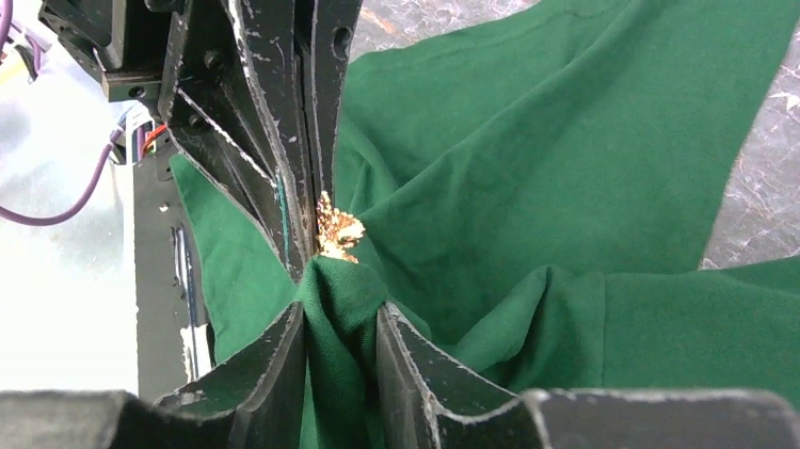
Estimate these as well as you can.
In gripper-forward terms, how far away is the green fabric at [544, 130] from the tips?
The green fabric is 16.5 cm ahead.

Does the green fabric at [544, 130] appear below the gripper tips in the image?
No.

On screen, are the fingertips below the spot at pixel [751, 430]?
No.

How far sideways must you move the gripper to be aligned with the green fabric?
I'd say 12.8 cm right.

